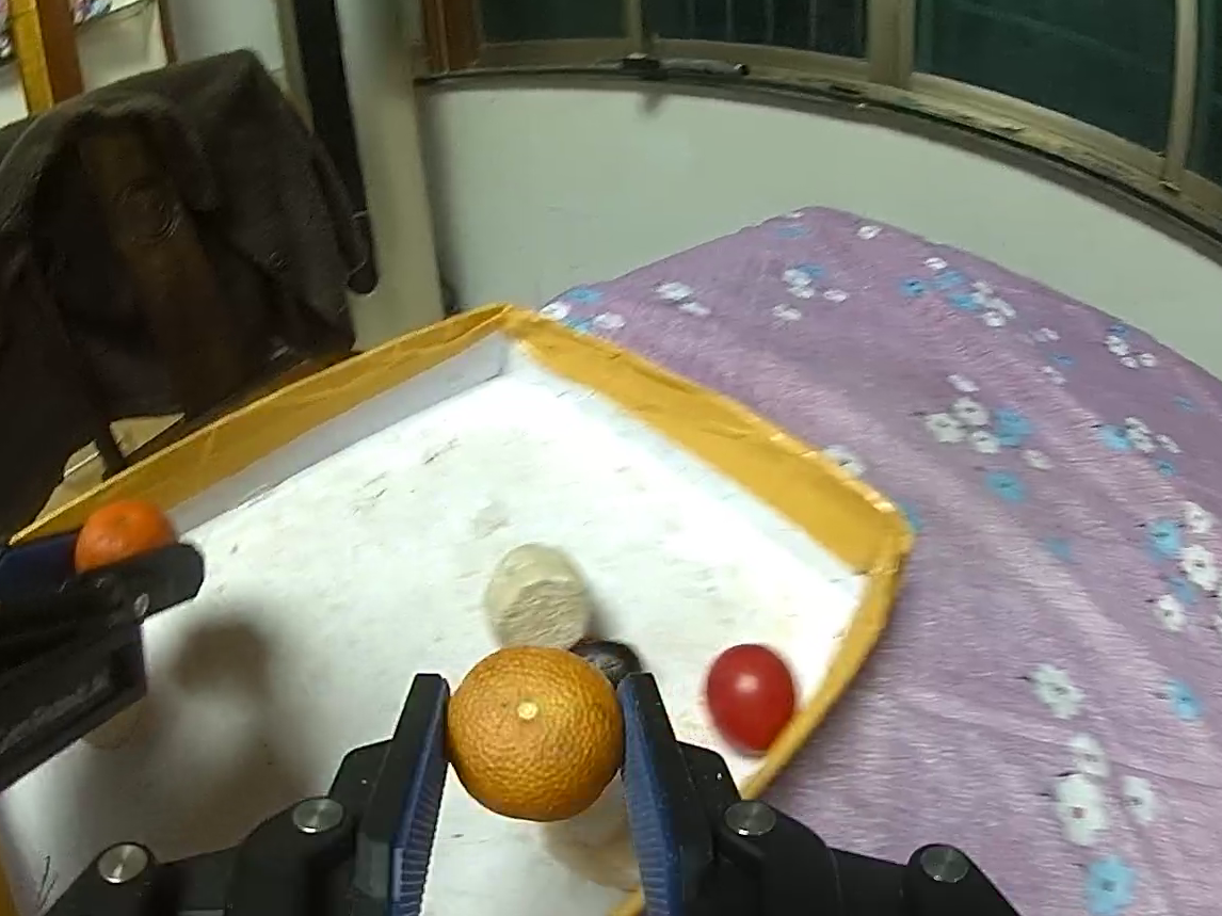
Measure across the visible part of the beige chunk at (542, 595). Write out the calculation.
True size ≈ 3.0 cm
Edges: (485, 593), (588, 597)
Apparent size = sqrt((588 - 485)^2 + (597 - 593)^2) = 103 px
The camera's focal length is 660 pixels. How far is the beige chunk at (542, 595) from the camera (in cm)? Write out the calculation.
Distance = focal length * true size / apparent size = 660 * 3.0 / 103 = 19.2 cm
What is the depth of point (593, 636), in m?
0.210
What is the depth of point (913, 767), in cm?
16.6
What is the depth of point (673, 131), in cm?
122.3
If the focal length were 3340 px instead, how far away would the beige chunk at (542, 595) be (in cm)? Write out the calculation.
Distance = focal length * true size / apparent size = 3340 * 3.0 / 103 = 97.3 cm
